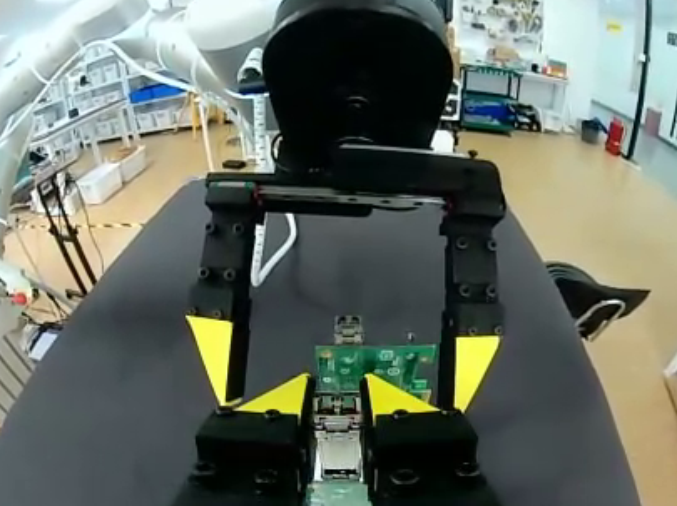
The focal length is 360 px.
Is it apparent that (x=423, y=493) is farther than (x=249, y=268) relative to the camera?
No

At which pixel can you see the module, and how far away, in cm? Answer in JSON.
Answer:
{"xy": [336, 446], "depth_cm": 11.2}

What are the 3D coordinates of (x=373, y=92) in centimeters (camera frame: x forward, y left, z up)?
(11.4, -1.2, 5.6)

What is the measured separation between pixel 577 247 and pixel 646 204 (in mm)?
1280

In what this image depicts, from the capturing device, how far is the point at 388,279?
0.453m

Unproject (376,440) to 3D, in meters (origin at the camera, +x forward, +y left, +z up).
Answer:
(0.074, -0.009, -0.044)

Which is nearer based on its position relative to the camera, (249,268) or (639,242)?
(249,268)

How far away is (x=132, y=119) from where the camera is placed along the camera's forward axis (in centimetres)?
368.5

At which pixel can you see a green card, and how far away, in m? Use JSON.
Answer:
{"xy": [373, 364], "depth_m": 0.189}

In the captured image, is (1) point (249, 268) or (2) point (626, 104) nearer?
(1) point (249, 268)

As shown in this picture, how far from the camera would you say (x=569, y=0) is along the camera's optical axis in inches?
100.47

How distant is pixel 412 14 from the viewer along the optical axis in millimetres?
86

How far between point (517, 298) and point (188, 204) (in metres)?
0.604

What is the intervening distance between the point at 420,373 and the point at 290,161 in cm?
13.7

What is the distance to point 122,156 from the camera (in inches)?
115.42

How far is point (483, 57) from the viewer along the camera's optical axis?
3131 mm

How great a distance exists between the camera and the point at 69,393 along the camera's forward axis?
29.9 cm

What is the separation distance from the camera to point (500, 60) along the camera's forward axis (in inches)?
123.18

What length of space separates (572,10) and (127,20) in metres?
4.410
